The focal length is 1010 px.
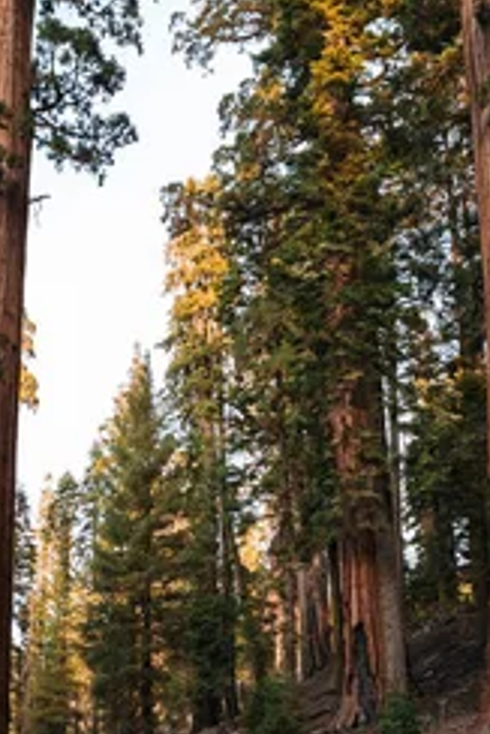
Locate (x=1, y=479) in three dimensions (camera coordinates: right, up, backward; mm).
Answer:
(-3856, -1797, -15509)

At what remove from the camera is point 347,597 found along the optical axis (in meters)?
26.0

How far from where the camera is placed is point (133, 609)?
4418cm

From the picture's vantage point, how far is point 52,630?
6090 centimetres

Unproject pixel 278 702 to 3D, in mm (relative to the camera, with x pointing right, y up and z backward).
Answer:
(987, -10151, -29727)

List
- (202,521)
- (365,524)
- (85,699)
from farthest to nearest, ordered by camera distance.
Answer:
(85,699) → (202,521) → (365,524)

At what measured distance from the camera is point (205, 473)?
4344 centimetres

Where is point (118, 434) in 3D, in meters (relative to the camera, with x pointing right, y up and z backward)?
(-6.31, -3.43, -49.37)

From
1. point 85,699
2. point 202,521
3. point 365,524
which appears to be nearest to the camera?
point 365,524

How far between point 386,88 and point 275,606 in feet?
109

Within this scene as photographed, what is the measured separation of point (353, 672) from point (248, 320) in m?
9.94

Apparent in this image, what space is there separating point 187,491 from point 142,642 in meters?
6.99

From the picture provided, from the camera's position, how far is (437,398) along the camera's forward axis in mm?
25571

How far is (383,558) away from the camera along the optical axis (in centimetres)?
2562

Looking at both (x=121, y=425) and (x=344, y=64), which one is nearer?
(x=344, y=64)

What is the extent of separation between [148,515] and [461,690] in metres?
20.1

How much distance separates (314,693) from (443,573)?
6.72m

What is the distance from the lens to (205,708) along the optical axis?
44329 mm

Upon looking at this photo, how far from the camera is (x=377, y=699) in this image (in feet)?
87.7

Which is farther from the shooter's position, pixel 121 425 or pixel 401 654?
pixel 121 425

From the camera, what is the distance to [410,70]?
968 inches

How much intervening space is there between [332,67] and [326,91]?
0.62m
